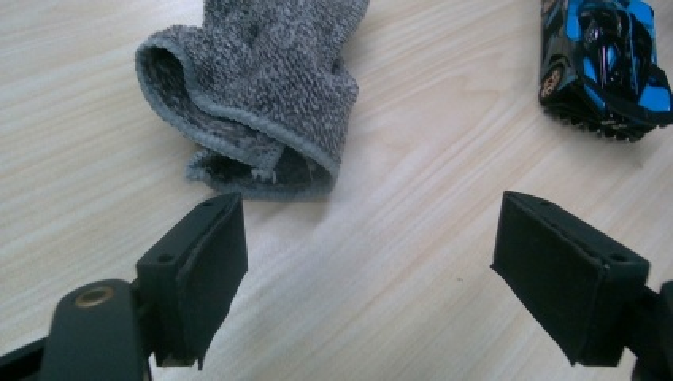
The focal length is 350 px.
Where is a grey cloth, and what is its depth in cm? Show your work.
Position in the image: (246, 81)
Endpoints: (146, 100), (354, 100)
Size in the image = 354 − 146 = 208 px
Actual size ≈ 8.5 cm
Depth = focal length × actual size ÷ size in the image = 350 × 8.5 ÷ 208 = 14.3 cm
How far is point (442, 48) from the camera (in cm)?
23.0
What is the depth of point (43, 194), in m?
0.148
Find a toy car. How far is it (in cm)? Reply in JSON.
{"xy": [603, 83], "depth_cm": 19.7}
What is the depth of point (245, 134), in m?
0.134
